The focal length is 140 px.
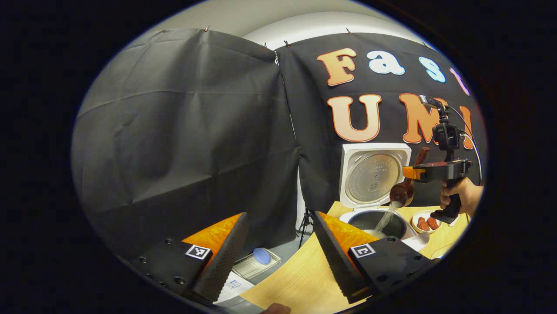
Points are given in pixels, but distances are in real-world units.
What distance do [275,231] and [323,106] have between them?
45.62 inches

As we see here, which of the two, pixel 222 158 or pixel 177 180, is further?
pixel 222 158

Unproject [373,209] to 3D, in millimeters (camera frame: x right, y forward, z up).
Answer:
(342, 389, -209)

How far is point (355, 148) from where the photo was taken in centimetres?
33.9

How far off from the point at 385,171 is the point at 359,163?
0.360 ft

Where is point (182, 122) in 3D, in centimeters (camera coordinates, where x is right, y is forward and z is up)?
(-36.5, 42.0, 15.2)

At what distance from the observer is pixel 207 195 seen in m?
0.502

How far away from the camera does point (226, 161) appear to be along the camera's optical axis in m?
0.574

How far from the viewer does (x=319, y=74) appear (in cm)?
78.2

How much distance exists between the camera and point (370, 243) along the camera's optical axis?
6.3cm

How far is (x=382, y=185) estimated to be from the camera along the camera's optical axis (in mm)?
366

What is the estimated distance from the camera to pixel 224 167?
565 mm

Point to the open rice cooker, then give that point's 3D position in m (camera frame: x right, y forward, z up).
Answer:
(376, 220), at (0.352, 0.364, -0.255)

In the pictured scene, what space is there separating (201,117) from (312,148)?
29.69 inches

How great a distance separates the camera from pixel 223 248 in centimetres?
7.3

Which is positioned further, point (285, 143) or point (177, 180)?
point (285, 143)

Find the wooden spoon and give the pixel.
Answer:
(402, 192)

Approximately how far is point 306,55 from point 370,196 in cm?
113.0

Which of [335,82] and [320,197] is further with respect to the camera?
[320,197]
